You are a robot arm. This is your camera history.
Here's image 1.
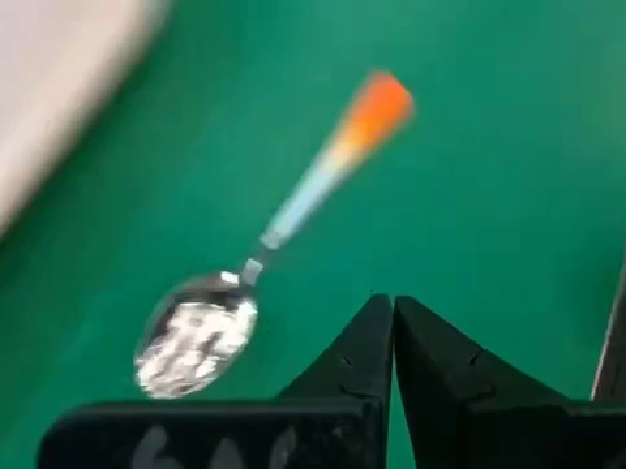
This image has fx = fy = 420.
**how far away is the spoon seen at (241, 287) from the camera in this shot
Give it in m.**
0.173

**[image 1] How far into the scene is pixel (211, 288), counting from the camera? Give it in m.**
0.166

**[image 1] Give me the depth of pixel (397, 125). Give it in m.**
0.205

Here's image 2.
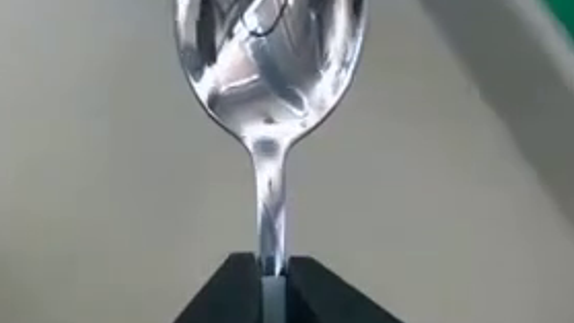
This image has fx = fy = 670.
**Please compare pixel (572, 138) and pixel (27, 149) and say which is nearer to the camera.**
pixel (27, 149)

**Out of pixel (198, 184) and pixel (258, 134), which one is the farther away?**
pixel (198, 184)

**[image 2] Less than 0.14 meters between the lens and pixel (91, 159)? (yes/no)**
no

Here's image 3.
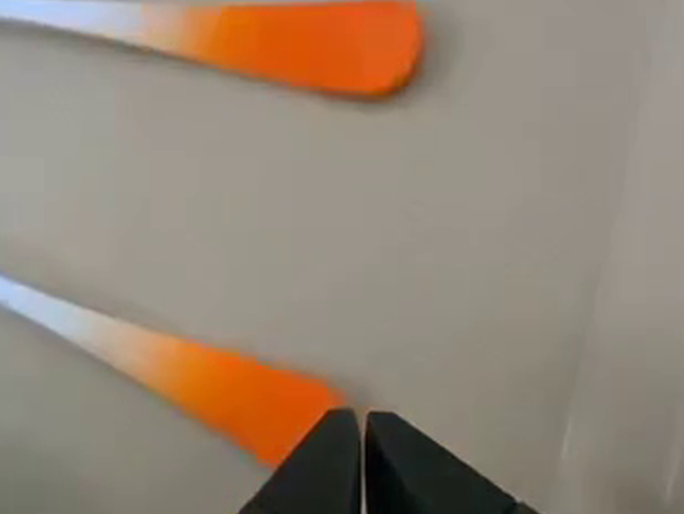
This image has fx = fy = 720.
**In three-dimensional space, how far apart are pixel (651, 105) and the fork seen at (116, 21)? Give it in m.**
0.109

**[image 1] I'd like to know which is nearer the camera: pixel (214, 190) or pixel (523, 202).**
pixel (214, 190)

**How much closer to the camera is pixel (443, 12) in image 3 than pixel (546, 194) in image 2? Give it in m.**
0.072

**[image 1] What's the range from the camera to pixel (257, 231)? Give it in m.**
0.180

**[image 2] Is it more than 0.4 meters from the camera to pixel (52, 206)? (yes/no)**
no

